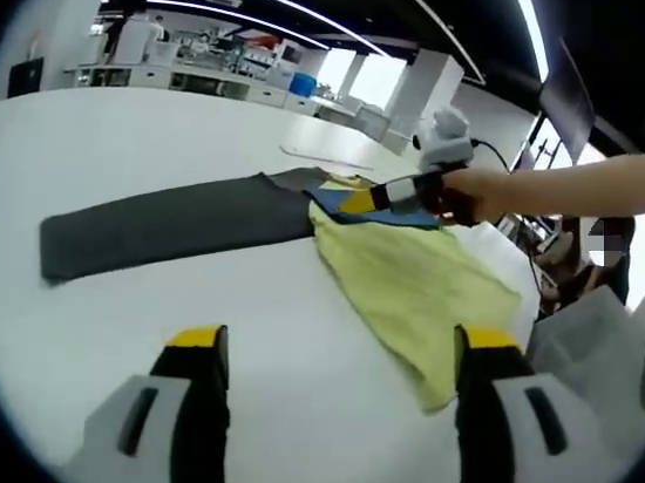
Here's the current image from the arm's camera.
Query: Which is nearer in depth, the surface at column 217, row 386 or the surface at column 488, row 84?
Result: the surface at column 217, row 386
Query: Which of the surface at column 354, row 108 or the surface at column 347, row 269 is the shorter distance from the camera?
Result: the surface at column 347, row 269
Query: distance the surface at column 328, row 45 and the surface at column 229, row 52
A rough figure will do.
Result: 3.1 metres
